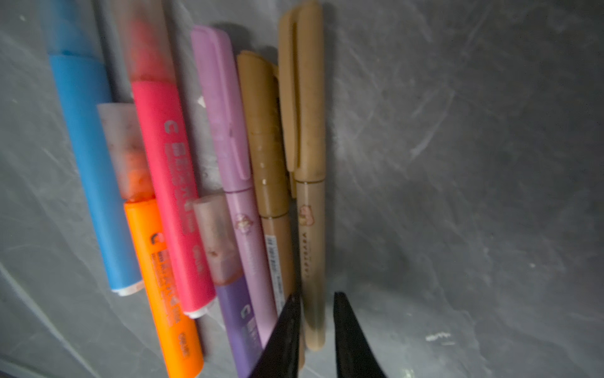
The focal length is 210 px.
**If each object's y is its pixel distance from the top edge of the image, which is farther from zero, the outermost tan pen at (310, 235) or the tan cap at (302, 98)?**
The outermost tan pen

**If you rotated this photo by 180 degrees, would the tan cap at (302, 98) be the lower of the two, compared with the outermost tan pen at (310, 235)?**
Yes

